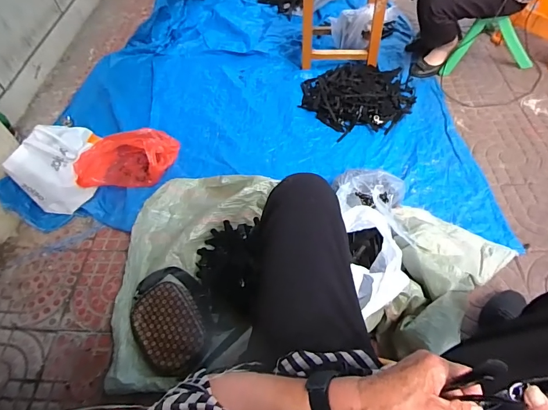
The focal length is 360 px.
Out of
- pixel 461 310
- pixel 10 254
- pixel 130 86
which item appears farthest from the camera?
pixel 130 86

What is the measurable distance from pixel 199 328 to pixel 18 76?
1.30 meters

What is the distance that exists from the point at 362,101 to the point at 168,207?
0.81 m

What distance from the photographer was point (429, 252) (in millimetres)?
870

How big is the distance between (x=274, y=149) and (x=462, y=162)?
634 millimetres

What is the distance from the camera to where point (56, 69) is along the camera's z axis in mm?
1604

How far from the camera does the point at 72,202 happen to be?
1156 millimetres

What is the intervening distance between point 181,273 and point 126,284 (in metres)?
0.14

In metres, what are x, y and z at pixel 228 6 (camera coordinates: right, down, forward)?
(-0.237, -1.028, 1.878)

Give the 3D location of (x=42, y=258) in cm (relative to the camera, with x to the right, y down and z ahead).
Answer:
(-69.4, 15.9, 108.7)

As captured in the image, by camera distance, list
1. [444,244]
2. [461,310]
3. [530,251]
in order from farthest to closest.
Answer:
[530,251] → [444,244] → [461,310]

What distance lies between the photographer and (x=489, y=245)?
0.98 meters

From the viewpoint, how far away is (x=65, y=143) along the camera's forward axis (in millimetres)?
1211

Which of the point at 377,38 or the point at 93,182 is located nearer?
the point at 93,182

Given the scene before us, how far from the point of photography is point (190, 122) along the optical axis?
4.600 feet

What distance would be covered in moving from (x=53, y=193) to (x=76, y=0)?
1.20 m

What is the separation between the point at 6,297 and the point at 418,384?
1.10m

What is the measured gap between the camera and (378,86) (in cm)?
142.6

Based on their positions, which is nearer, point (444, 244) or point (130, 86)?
point (444, 244)

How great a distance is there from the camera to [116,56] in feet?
5.35

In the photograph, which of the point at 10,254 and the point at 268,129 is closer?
the point at 10,254

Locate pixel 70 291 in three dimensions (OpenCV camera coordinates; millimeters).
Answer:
(-569, 241, 1017)

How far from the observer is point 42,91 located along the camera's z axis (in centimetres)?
153.0
